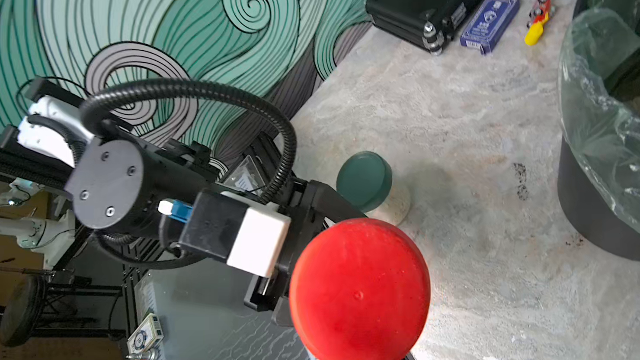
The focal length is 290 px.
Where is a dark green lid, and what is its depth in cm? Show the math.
Position in the image: (363, 178)
Edges: (344, 162), (386, 197)
Size in pixels = √((386 − 344)² + (197 − 162)²) = 55 px
Physical size ≈ 8.2 cm
Depth = focal length × physical size ÷ size in pixels = 290 × 8.2 ÷ 55 = 43.2 cm
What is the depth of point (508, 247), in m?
0.404
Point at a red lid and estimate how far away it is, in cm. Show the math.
Position in the image: (361, 292)
Edges: (291, 282), (427, 309)
Size in pixels = √((427 − 291)² + (309 − 282)²) = 139 px
Physical size ≈ 6.1 cm
Depth = focal length × physical size ÷ size in pixels = 290 × 6.1 ÷ 139 = 12.7 cm
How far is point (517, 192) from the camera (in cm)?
42.0
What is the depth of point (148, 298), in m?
0.738
